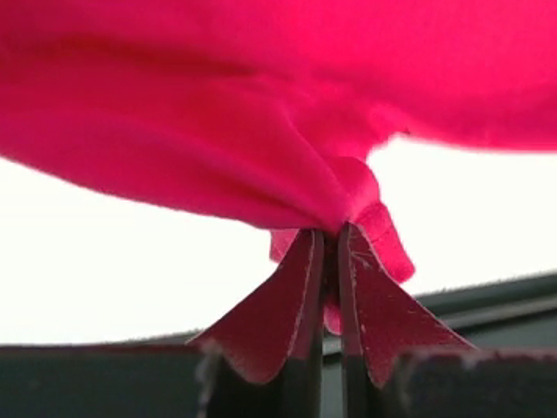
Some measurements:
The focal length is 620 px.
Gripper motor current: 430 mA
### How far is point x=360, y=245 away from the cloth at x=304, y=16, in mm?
approx. 149 mm

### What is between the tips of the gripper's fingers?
Part of the pinkish-red fabric

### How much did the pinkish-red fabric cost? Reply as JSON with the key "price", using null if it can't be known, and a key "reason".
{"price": null, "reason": "The photo doesn't show what the fabric cost."}

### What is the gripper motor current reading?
The gripper motor current reads 430 mA.

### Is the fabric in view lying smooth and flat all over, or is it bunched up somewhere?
Bunched up in places

